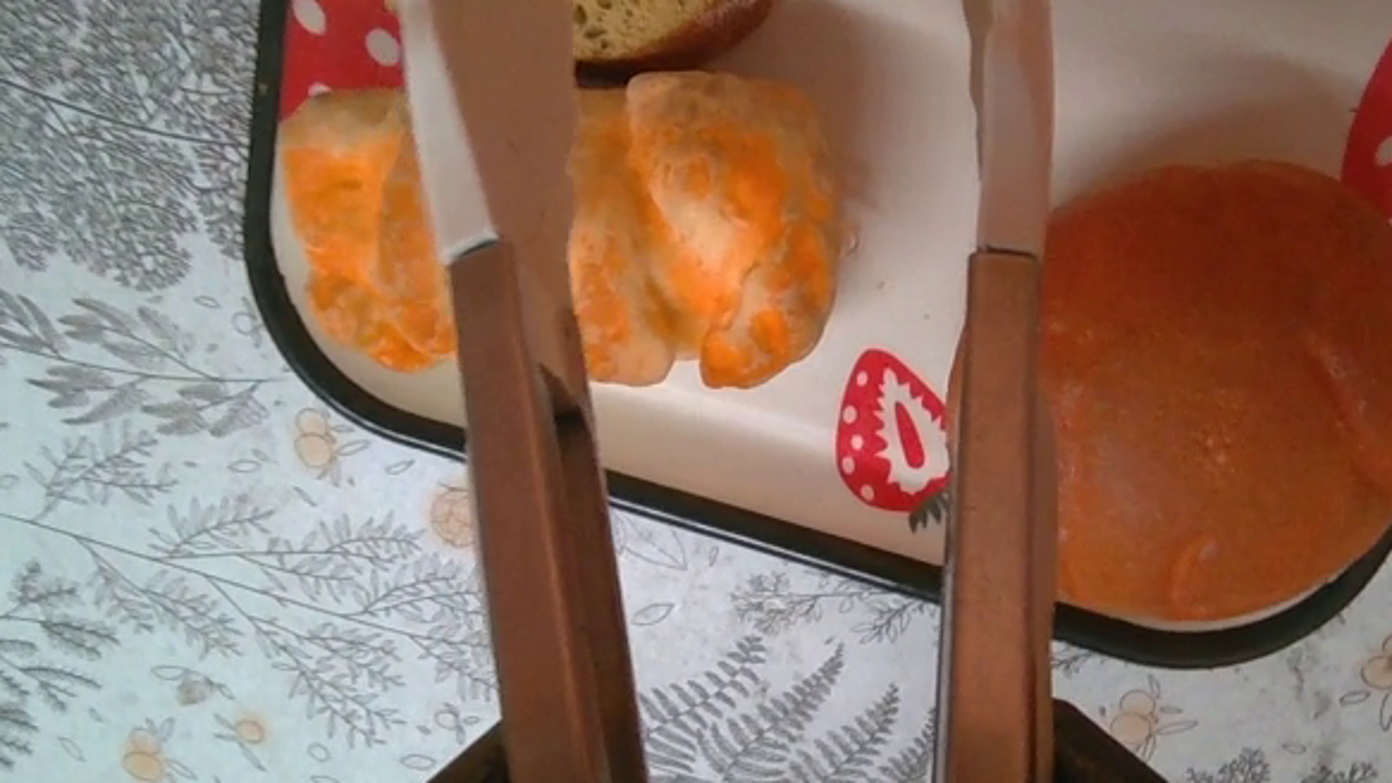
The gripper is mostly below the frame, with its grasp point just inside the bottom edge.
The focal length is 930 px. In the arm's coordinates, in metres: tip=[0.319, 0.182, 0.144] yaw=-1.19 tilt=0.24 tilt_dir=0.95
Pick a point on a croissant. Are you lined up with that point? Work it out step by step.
Croissant: at (707, 237)
Where the gripper would land: (853, 430)
Gap right in the image ≈ -0.024 m
Gap up in the image ≈ 0.047 m
Image right, in the arm's axes = (cos(yaw), sin(yaw)) = (cos(-1.19), sin(-1.19)) = (0.372, -0.928)
Image up, in the arm's axes = (-sin(yaw), cos(yaw)) = (0.928, 0.372)
Move = gap right × image right + gap up × image up = -0.024 × (0.372, -0.928) + 0.047 × (0.928, 0.372) = (0.035, 0.040) m
Target = tip + move = (0.319, 0.182) + (0.035, 0.040) = (0.354, 0.222) m
Distance to move = √(0.035² + 0.040²) = 0.053 m
Lined up (within 0.02 m)? 0.053 ≥ 0.02, so no
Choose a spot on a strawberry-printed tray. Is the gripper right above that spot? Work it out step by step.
Strawberry-printed tray: at (1323, 13)
Where the gripper would land: (853, 430)
Gap right in the image ≈ 0.093 m
Gap up in the image ≈ 0.088 m
Image right, in the arm's axes = (cos(yaw), sin(yaw)) = (cos(-1.19), sin(-1.19)) = (0.372, -0.928)
Image up, in the arm's axes = (-sin(yaw), cos(yaw)) = (0.928, 0.372)
Move = gap right × image right + gap up × image up = 0.093 × (0.372, -0.928) + 0.088 × (0.928, 0.372) = (0.116, -0.054) m
Target = tip + move = (0.319, 0.182) + (0.116, -0.054) = (0.435, 0.128) m
Distance to move = √(0.116² + (-0.054)²) = 0.128 m
Lined up (within 0.02 m)? 0.128 ≥ 0.02, so no
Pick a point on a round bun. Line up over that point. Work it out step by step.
Round bun: at (1249, 375)
Where the gripper would land: (853, 430)
Gap right in the image ≈ 0.070 m
Gap up in the image ≈ 0.024 m
Image right, in the arm's axes = (cos(yaw), sin(yaw)) = (cos(-1.19), sin(-1.19)) = (0.372, -0.928)
Image up, in the arm's axes = (-sin(yaw), cos(yaw)) = (0.928, 0.372)
Move = gap right × image right + gap up × image up = 0.070 × (0.372, -0.928) + 0.024 × (0.928, 0.372) = (0.048, -0.056) m
Target = tip + move = (0.319, 0.182) + (0.048, -0.056) = (0.367, 0.126) m
Distance to move = √(0.048² + (-0.056)²) = 0.074 m
Lined up to begin with (within 0.02 m)? 0.074 ≥ 0.02, so no
